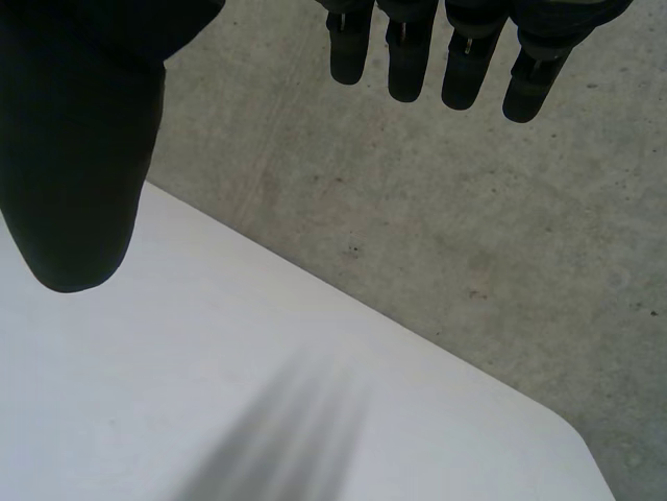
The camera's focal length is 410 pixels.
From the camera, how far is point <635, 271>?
23.2 inches.
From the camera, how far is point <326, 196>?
27.1 inches.
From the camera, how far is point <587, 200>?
23.2 inches.
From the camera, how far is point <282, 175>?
27.6 inches.
